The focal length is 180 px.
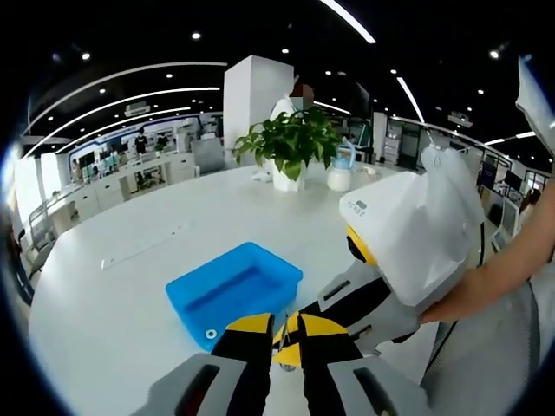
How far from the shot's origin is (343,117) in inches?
198.84

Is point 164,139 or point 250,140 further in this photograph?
point 164,139

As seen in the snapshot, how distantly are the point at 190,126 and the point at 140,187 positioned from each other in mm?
2200

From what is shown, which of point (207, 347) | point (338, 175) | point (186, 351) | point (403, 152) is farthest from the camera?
point (403, 152)

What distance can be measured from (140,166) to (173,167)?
20.66 inches

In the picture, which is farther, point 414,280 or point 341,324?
point 341,324

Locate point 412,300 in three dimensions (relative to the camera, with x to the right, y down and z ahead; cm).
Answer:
(5.9, 3.6, 6.7)

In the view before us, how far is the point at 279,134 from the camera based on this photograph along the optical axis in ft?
1.846

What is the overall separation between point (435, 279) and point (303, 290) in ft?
0.805

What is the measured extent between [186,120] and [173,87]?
1.129 metres

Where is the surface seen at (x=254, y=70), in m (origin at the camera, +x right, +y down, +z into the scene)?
(-0.571, -2.675, 2.293)

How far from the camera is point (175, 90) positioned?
304.7 cm

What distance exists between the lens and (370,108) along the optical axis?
1585 millimetres

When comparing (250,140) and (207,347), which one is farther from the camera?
(250,140)

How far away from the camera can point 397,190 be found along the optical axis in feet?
0.250

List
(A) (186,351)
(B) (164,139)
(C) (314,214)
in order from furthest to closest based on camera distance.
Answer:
(B) (164,139) → (C) (314,214) → (A) (186,351)

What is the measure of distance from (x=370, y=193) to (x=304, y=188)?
2.228ft

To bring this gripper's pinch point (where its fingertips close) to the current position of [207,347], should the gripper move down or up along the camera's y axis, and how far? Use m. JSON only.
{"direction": "down", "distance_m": 0.075}

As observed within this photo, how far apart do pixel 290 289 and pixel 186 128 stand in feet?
17.892

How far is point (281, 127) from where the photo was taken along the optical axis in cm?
54.9

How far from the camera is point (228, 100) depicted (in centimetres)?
290.8

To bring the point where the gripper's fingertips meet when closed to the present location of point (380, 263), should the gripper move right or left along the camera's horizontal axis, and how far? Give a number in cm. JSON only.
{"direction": "right", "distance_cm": 3.8}

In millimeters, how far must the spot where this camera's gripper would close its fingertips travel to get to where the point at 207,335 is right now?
168

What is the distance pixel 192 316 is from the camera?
0.222 metres

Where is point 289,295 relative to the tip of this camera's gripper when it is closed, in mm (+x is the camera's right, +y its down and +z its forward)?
(-1, 44, 138)

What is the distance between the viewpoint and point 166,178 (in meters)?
2.423

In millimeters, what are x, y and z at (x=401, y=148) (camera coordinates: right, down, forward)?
(3687, -2476, 4734)
